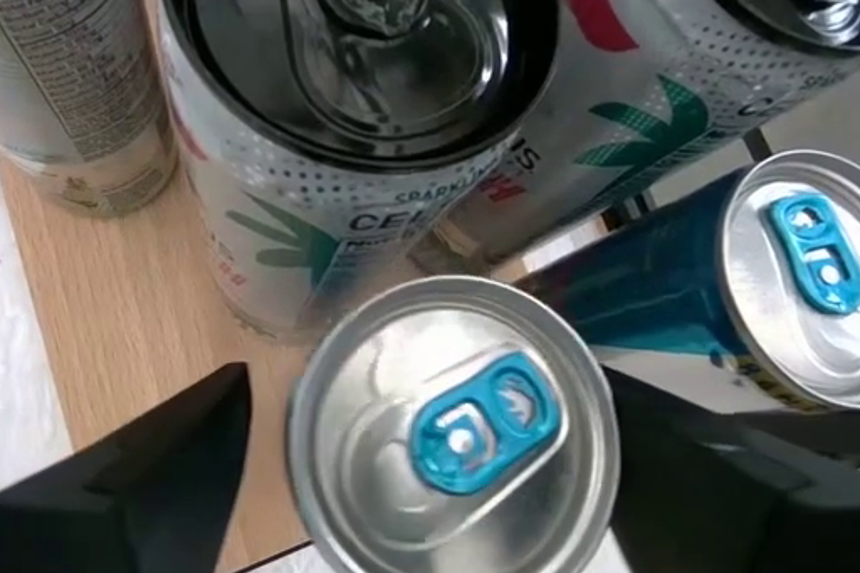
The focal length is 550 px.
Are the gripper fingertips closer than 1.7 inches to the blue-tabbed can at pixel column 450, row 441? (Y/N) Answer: Y
